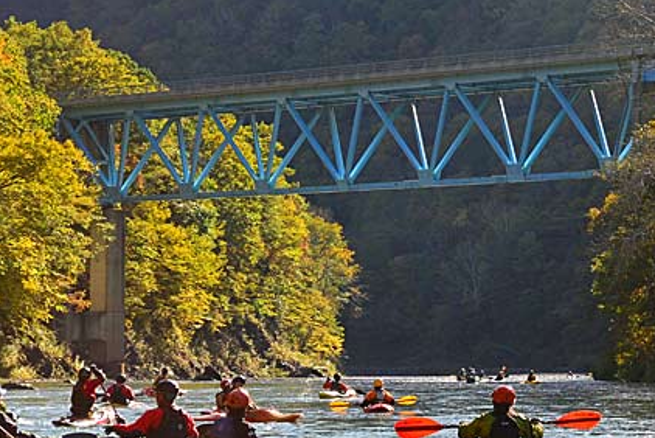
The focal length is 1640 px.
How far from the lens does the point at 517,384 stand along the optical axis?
203 feet

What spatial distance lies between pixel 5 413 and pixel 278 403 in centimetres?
2246

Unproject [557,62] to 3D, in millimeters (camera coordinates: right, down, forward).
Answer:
(9048, -6126, 64176)

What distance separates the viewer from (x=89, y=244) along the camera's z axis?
2731 inches

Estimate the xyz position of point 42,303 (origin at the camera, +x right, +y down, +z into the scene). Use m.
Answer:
(-10.09, 3.00, 58.47)

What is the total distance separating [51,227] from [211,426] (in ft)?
124

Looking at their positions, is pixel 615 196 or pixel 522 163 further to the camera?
pixel 522 163

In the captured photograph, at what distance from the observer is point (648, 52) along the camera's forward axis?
50.6 m

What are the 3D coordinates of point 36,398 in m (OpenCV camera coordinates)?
(-7.87, 4.86, 44.58)

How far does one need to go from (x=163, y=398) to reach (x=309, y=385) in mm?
40421

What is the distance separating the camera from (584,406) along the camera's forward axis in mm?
38851

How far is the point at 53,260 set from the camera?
61.1 metres

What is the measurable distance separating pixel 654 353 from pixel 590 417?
3309cm

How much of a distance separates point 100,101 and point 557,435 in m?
52.2

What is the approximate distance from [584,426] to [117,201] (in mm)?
51960

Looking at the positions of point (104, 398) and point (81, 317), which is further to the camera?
point (81, 317)

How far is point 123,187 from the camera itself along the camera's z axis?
247 feet

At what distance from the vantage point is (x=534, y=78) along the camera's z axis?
65445 mm

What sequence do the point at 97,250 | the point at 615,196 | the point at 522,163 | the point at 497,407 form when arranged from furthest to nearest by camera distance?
the point at 97,250, the point at 522,163, the point at 615,196, the point at 497,407

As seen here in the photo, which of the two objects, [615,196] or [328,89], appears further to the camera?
[328,89]

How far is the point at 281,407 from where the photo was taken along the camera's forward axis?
136 feet

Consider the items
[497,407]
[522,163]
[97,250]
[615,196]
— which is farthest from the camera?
[97,250]

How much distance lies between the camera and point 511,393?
20.1 meters
